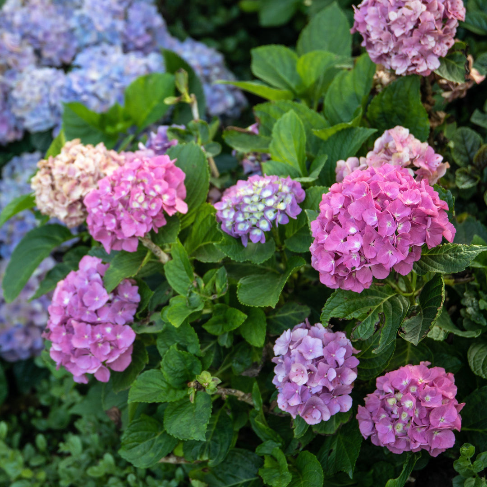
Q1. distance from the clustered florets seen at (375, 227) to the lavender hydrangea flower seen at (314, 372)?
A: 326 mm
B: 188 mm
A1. B: 188 mm

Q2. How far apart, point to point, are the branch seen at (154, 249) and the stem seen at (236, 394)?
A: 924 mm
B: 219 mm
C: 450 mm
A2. B: 219 mm

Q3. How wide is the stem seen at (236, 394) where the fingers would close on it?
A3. 9 mm

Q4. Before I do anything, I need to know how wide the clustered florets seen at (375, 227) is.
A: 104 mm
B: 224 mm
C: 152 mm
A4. C: 152 mm

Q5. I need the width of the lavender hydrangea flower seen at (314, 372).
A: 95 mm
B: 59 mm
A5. A: 95 mm

